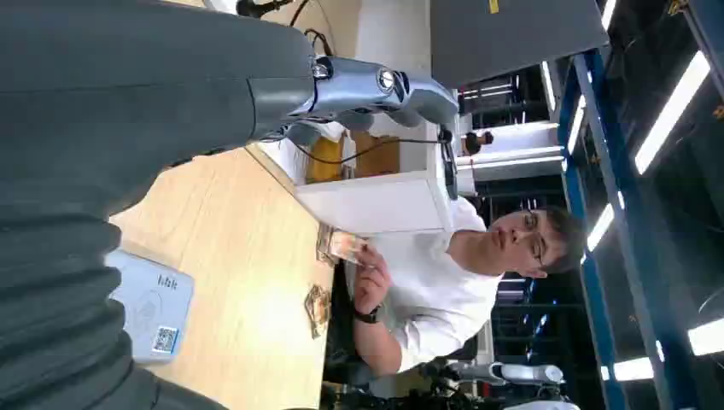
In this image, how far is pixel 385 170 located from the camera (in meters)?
0.784

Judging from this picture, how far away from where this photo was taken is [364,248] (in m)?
0.775

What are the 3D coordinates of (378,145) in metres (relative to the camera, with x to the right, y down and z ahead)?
(0.039, -0.136, 0.815)

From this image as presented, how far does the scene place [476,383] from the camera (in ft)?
6.571

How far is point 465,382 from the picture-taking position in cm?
202.1

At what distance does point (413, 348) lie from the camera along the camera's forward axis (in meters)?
0.885

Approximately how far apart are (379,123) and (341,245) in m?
0.304

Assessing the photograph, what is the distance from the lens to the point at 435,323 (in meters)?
0.913

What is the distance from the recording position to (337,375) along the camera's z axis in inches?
38.21

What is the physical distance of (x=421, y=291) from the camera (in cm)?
94.5

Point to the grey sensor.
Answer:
(149, 308)

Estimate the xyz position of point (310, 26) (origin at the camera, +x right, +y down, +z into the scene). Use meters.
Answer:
(-0.107, -0.383, 0.784)
